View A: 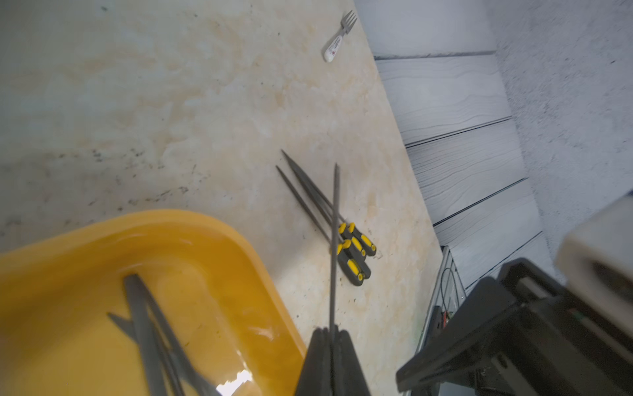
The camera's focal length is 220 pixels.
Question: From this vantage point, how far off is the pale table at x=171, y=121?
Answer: That's 17.4 centimeters.

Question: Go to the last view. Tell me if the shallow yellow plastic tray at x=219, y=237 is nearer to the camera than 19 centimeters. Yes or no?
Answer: Yes.

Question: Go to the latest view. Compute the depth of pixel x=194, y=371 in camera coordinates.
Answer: 14.4 centimeters or so.

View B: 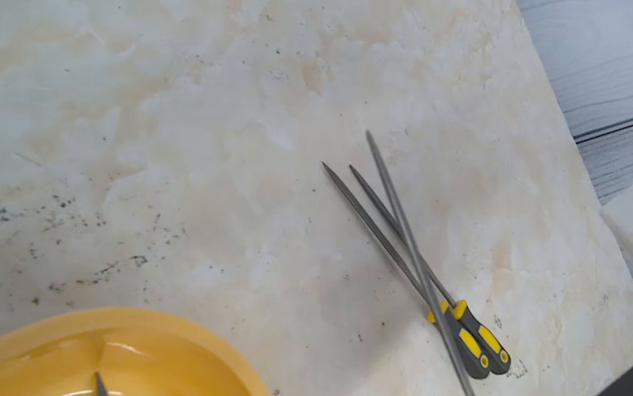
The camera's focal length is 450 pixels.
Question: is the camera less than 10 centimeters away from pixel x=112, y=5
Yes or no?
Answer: No.

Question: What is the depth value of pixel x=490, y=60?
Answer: Approximately 46.7 centimeters.

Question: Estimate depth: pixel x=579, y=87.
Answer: Around 53.6 centimeters.

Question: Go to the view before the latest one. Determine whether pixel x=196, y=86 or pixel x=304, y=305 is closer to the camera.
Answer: Pixel x=196, y=86 is closer to the camera.

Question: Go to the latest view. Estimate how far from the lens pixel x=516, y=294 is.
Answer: The camera is 37.4 centimeters from pixel x=516, y=294.

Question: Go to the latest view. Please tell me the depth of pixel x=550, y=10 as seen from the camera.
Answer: 53.3 centimeters or so.

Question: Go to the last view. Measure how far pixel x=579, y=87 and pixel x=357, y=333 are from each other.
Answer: Looks like 45.4 centimeters.

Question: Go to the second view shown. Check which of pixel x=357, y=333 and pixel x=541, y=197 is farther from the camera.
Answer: Probably pixel x=541, y=197.

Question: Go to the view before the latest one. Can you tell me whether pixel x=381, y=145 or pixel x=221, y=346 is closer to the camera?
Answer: The closer one is pixel x=221, y=346.

